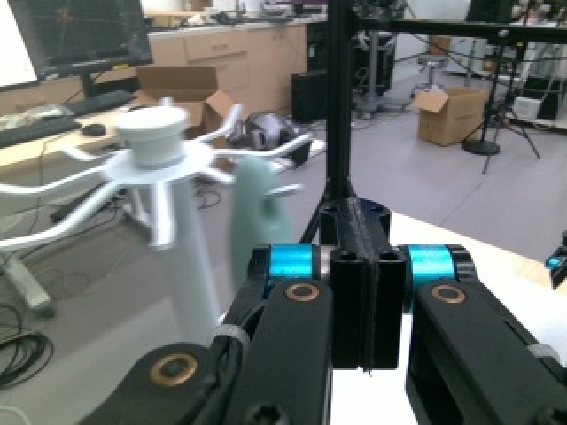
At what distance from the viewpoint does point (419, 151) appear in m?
2.883

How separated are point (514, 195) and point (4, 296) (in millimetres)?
2656

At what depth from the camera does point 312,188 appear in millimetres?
2424

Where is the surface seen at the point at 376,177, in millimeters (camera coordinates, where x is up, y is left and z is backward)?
(231, -622, -2527)

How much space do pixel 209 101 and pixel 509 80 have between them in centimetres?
258.1

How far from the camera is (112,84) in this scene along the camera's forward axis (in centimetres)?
237.1

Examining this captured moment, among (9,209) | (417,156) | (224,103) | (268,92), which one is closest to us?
(9,209)

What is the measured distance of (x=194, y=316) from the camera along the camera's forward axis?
18.4 centimetres

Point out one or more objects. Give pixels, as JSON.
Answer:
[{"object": "mint handle", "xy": [254, 220]}]

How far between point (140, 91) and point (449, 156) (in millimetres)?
2178

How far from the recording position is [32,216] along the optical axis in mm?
2243

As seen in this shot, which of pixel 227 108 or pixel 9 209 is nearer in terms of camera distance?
pixel 9 209

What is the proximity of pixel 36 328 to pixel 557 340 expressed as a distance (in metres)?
1.683

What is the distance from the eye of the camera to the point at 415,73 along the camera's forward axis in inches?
194.37

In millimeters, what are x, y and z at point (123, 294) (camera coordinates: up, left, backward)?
(-344, 666, -1661)

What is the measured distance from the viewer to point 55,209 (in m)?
2.294

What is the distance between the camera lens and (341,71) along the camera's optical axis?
4.795 feet

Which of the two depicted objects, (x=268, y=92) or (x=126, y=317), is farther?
(x=268, y=92)
